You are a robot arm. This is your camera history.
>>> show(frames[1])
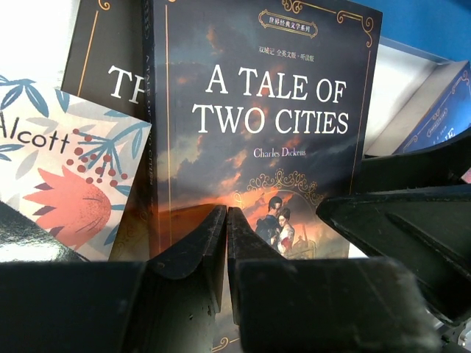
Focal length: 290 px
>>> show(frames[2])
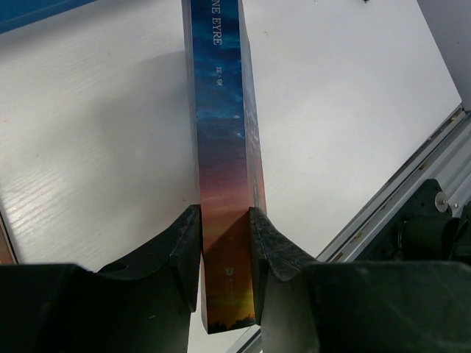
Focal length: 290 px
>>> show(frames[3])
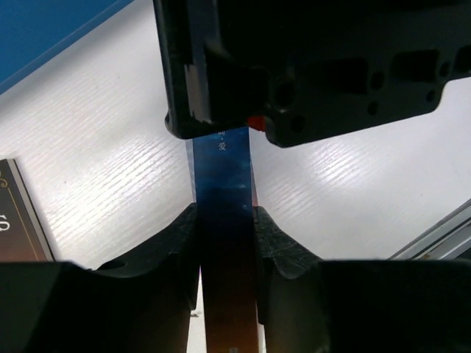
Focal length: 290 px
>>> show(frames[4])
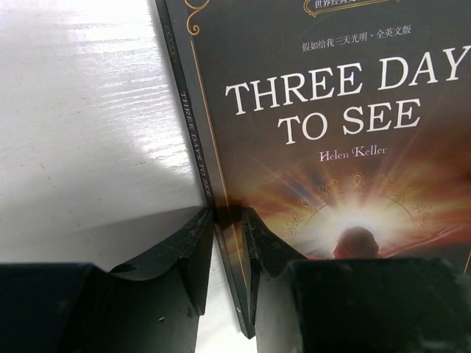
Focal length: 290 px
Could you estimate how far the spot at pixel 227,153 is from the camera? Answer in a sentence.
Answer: The spot at pixel 227,153 sits 13 centimeters from the camera.
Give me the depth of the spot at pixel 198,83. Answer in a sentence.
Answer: The picture puts the spot at pixel 198,83 at a depth of 12 centimeters.
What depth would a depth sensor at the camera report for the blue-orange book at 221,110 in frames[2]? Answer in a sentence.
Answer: Looking through the camera, the blue-orange book at 221,110 in frames[2] is about 14 centimeters away.
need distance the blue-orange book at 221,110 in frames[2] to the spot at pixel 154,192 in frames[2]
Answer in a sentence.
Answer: The vector from the blue-orange book at 221,110 in frames[2] to the spot at pixel 154,192 in frames[2] has a length of 14 centimeters.
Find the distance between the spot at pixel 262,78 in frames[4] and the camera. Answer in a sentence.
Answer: In camera coordinates, the spot at pixel 262,78 in frames[4] has a depth of 12 centimeters.
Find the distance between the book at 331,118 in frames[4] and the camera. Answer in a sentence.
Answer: The book at 331,118 in frames[4] is at a depth of 13 centimeters.
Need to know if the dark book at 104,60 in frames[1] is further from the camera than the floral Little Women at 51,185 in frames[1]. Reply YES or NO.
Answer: YES
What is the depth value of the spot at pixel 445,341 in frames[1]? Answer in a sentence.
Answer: The spot at pixel 445,341 in frames[1] is at a depth of 43 centimeters.
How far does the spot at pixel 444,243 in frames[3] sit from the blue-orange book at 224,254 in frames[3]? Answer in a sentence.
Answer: The segment joining the blue-orange book at 224,254 in frames[3] and the spot at pixel 444,243 in frames[3] has a length of 27 centimeters.
